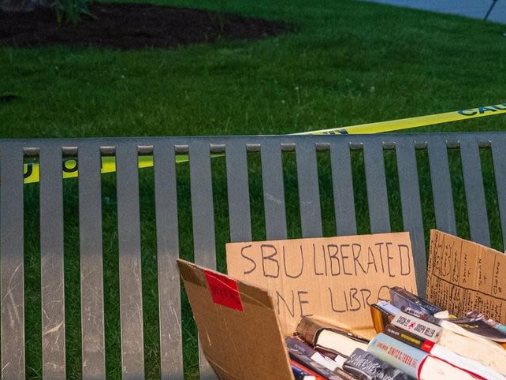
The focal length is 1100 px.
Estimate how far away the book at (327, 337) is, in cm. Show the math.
Edges: (296, 326), (366, 349)
True size: about 18.5 cm
Apparent size = sqrt((366 - 296)^2 + (349 - 326)^2) = 74 px
Depth = focal length * true size / apparent size = 1100 * 18.5 / 74 = 275.0 cm
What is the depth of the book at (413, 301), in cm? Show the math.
Edges: (389, 289), (439, 313)
True size: about 14.5 cm
Apparent size = sqrt((439 - 389)^2 + (313 - 289)^2) = 55 px
Depth = focal length * true size / apparent size = 1100 * 14.5 / 55 = 290.0 cm
